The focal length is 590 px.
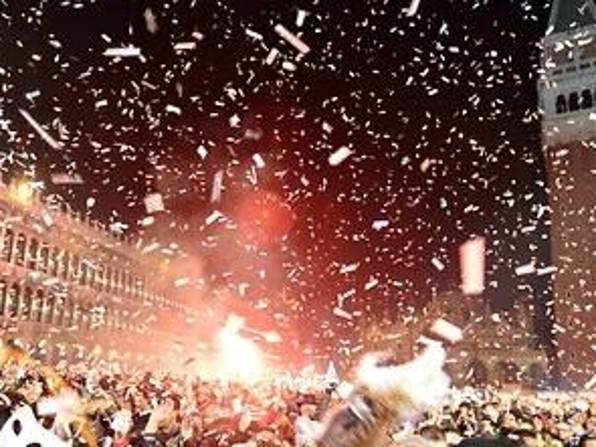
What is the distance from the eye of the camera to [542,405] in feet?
79.3

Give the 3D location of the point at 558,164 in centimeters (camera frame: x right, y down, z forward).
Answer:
(2326, -492, 5549)

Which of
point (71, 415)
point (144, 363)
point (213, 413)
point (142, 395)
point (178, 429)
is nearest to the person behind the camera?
point (71, 415)

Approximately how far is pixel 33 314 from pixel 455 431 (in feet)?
146

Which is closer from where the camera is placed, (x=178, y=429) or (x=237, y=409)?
(x=178, y=429)

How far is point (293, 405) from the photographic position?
14978mm

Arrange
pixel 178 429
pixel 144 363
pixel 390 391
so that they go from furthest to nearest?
1. pixel 144 363
2. pixel 178 429
3. pixel 390 391

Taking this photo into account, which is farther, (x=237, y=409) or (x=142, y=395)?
(x=142, y=395)

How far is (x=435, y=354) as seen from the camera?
198cm

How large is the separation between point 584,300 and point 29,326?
151 ft

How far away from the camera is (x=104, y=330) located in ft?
182

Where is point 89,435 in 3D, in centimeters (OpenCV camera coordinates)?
(-81, 83, 215)

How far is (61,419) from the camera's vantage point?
4.36 meters

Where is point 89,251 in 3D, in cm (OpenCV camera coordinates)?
(-2043, 290, 5600)

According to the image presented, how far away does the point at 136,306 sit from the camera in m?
63.2

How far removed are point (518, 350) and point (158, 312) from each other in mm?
43362

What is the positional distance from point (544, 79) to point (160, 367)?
170ft

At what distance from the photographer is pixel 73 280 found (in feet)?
173

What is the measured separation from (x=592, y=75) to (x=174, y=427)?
65.1 meters

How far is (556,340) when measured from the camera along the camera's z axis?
5116cm

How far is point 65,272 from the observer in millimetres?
51920

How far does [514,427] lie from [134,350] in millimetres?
54849
